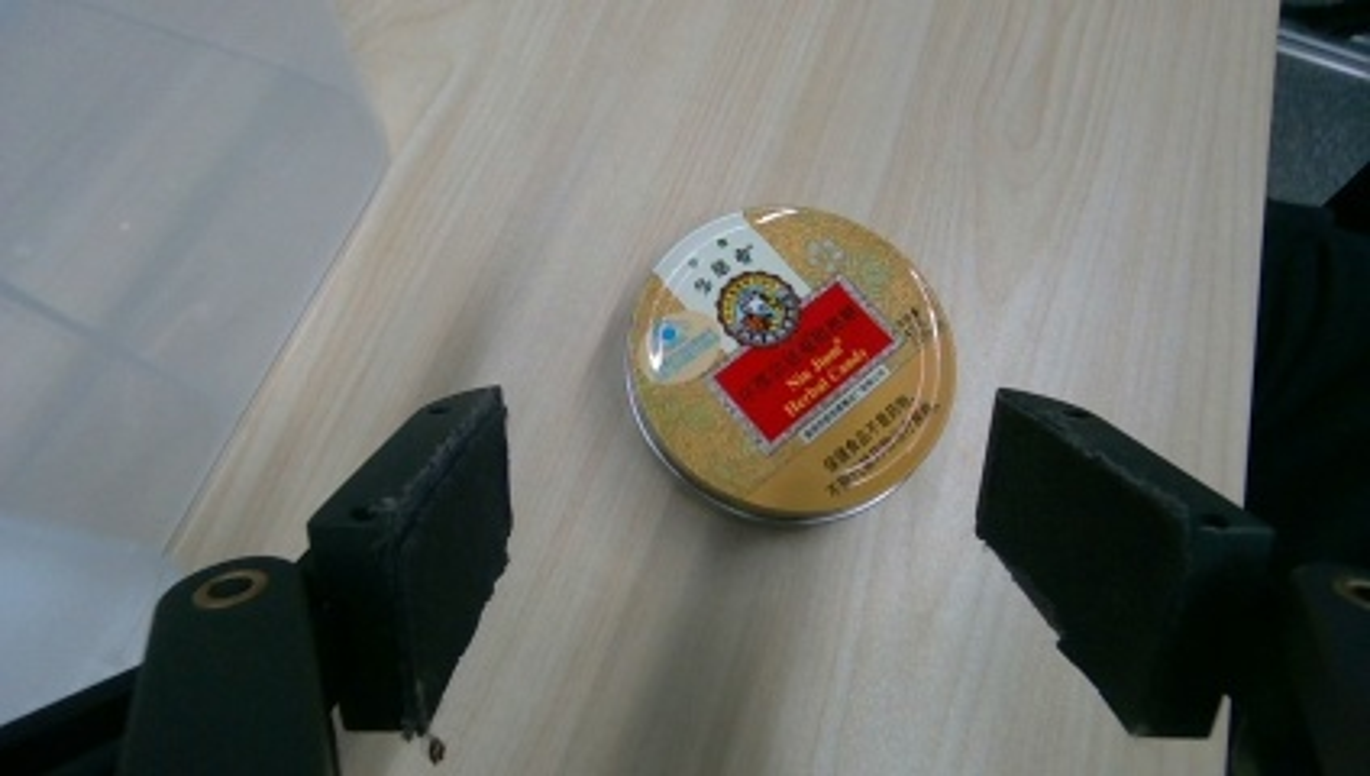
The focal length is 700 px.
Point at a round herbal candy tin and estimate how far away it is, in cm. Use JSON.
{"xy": [793, 354], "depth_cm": 14.9}
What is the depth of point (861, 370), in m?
0.15
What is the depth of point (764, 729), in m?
0.15
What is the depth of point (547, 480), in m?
0.16
